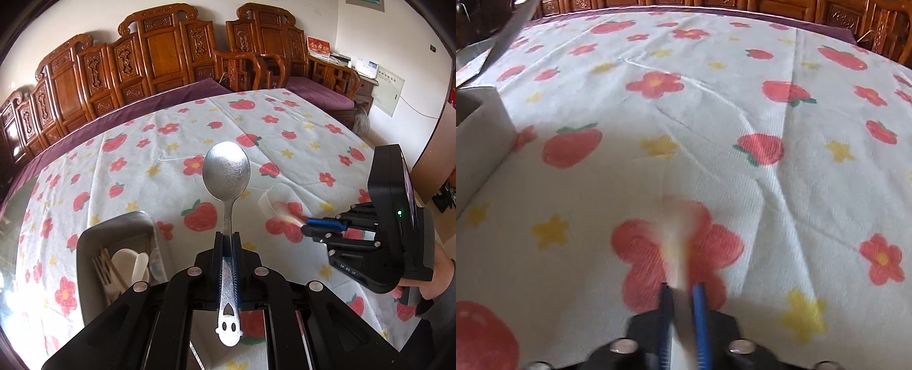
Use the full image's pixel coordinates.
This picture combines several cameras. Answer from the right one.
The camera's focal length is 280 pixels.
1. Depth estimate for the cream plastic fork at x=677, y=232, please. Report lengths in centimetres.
The cream plastic fork at x=677, y=232 sits about 14.9 centimetres away.
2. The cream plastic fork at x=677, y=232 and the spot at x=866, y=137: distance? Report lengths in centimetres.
18.7 centimetres or so.
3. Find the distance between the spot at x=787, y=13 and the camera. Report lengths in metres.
I'd say 0.878 metres.
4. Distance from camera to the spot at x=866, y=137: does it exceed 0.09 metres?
Yes.
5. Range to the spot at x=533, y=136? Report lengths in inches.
It's about 8.6 inches away.
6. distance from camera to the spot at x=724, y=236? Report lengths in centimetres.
The camera is 14.6 centimetres from the spot at x=724, y=236.
